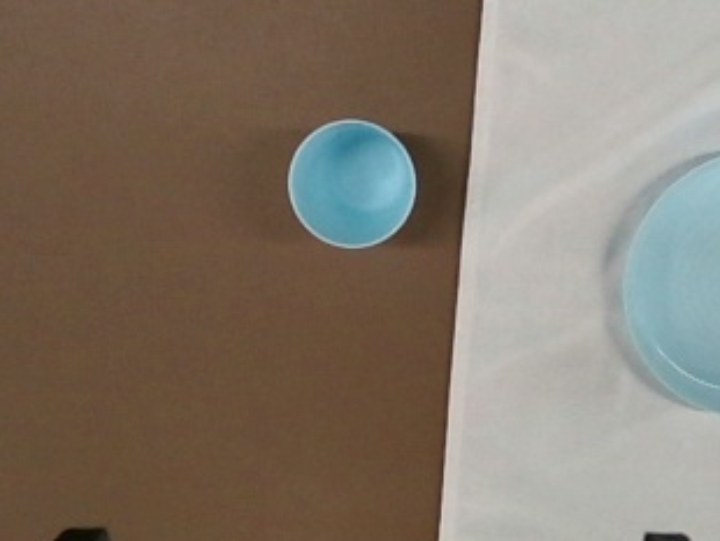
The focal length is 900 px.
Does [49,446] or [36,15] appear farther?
[49,446]

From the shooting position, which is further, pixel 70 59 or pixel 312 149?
pixel 70 59

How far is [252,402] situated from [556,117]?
294mm

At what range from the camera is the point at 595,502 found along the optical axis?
64.1 cm

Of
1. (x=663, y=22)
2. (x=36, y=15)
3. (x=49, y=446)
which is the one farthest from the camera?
(x=49, y=446)

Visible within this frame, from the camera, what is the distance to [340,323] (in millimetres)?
639

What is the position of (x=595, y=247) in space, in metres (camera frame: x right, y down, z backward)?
(0.162, -0.016, -0.607)

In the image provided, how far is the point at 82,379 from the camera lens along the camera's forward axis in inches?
26.28

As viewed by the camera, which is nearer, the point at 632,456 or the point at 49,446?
the point at 632,456

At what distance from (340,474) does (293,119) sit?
25.6 cm

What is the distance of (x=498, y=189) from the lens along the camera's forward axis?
0.608 metres

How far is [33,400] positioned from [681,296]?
18.40 inches

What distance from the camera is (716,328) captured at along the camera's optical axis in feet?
1.971

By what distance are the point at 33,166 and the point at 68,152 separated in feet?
0.089

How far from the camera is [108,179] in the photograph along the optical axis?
0.639 meters

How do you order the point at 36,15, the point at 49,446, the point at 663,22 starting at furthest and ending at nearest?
the point at 49,446
the point at 36,15
the point at 663,22

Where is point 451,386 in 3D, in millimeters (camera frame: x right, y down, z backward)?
(66, 82, -637)

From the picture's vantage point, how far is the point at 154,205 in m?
0.638

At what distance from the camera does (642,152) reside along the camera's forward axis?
591mm

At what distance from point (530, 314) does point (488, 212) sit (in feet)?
0.253

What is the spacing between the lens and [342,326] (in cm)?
63.9

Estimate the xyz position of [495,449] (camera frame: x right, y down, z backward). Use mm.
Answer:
(98, 128, -642)

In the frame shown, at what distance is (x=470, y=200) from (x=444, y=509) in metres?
0.226
